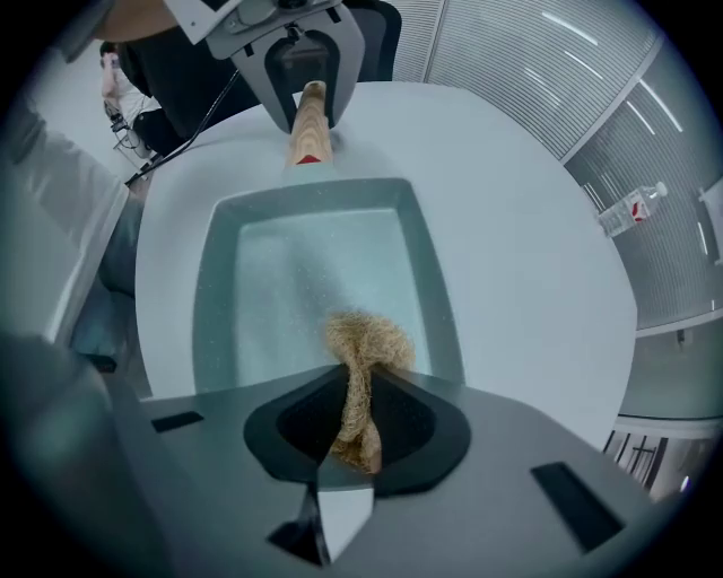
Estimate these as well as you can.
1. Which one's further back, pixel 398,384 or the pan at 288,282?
the pan at 288,282
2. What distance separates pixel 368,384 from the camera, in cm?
9.9 cm
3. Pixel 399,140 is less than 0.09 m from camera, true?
no
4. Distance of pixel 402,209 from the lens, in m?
0.131 m
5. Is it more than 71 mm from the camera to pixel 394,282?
yes
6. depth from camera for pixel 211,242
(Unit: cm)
9.8 cm
